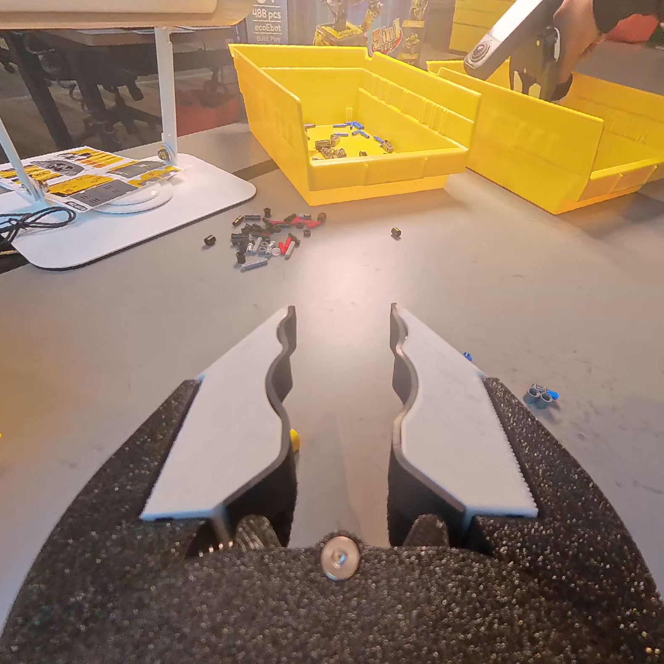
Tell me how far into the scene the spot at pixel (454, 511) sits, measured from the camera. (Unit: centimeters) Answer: 6 centimeters
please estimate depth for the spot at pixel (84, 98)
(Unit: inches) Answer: 64 inches
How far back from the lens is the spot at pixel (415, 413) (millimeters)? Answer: 82 millimeters
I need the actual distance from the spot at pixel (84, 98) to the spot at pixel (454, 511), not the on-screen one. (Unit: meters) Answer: 2.19 meters
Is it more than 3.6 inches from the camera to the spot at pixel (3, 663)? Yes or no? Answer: no
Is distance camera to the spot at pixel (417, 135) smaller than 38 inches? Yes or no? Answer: yes
